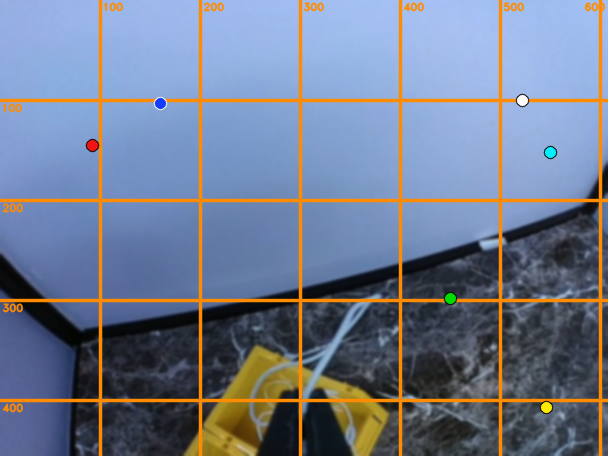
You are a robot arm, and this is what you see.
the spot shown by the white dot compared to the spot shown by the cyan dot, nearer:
The spot shown by the white dot
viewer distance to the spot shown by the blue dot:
27.8 centimetres
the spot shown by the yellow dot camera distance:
32.5 centimetres
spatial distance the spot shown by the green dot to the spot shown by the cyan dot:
32.2 centimetres
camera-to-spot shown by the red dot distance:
28.5 centimetres
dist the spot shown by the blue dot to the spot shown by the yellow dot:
62.4 centimetres
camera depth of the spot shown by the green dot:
47.4 centimetres
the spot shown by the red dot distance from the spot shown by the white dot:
54.2 centimetres
